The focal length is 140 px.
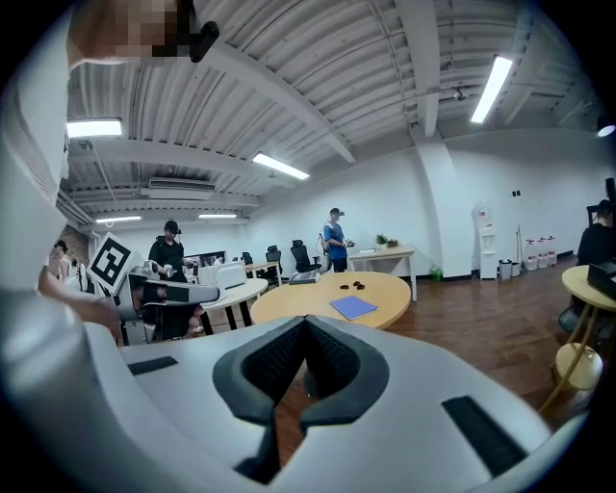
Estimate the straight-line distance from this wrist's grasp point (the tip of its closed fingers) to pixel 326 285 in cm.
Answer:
100.5

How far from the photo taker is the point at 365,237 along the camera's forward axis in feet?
9.92

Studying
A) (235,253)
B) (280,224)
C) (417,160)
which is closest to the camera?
(417,160)

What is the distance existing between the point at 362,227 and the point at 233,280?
267.1 cm

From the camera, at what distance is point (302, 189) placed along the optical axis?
3.83 m

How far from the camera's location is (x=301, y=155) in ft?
9.49

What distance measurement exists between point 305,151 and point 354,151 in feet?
3.58

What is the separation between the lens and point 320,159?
3.15m

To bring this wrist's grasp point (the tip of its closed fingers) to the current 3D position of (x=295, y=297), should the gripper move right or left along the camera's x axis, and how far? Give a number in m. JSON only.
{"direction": "left", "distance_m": 0.065}

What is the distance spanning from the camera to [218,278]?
1302 mm

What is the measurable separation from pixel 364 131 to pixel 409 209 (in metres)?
1.72

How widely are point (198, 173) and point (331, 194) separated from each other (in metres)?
3.08

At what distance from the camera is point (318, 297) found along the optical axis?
0.86 m

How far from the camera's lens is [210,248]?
4725mm

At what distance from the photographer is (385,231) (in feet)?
9.04

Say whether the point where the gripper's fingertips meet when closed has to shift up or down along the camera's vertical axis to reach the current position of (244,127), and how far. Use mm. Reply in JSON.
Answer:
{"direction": "up", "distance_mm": 1842}

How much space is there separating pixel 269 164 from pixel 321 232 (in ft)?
6.90

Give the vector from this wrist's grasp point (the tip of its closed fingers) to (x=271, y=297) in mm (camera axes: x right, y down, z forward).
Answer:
(-237, 329, 886)

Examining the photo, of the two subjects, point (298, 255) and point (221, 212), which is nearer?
point (298, 255)

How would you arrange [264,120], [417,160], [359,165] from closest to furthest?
[264,120] → [417,160] → [359,165]

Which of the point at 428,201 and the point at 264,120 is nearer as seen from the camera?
the point at 264,120

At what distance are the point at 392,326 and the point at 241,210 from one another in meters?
5.96

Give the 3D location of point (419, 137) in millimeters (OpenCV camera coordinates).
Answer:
(2085, -1966, 1911)

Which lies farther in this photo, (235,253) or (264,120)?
(235,253)

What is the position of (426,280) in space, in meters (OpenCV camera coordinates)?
(2.305, 0.704, 2.262)

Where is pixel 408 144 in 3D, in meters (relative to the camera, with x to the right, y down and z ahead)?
(2.001, -1.930, 2.162)

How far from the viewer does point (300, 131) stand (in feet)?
6.96
